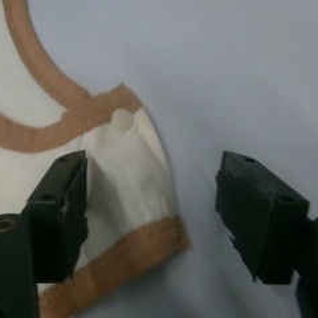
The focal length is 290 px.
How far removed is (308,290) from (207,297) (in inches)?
1.48

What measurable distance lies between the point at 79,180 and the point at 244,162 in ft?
0.157

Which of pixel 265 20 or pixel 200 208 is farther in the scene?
pixel 265 20

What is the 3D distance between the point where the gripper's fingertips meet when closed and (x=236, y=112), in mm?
47

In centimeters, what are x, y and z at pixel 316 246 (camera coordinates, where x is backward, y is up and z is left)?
(-6.5, -1.9, -3.3)

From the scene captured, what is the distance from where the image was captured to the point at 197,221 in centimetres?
10.6

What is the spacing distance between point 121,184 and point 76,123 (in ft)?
0.136

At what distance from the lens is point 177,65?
134mm

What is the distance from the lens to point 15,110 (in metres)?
0.120

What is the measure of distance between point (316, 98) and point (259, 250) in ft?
0.282

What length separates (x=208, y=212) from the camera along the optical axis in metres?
0.107

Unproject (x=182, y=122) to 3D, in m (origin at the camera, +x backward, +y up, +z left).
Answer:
(-0.122, 0.015, -0.009)

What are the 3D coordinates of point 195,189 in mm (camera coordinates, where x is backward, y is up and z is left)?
(-111, -11, -13)

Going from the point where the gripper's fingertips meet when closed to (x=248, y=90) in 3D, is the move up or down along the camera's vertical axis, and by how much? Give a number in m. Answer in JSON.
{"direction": "up", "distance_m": 0.036}

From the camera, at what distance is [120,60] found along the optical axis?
13.4 cm

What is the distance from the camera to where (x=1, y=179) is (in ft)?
0.351

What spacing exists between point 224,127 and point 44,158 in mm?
74

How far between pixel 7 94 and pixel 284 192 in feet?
0.382

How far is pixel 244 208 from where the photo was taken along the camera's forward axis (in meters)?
0.079

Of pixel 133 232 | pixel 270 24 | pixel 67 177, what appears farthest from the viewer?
pixel 270 24

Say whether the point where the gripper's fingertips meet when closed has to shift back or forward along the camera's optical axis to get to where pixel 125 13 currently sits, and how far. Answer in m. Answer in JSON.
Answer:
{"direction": "forward", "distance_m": 0.034}

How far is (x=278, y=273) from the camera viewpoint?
0.238 feet

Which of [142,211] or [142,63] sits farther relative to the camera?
[142,63]

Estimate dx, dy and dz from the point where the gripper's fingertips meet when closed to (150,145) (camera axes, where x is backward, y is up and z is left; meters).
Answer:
(-0.001, 0.012, -0.001)

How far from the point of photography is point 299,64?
0.452 feet

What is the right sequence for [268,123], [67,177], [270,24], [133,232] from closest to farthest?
1. [67,177]
2. [133,232]
3. [268,123]
4. [270,24]

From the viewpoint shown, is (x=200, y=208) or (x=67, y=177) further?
(x=200, y=208)
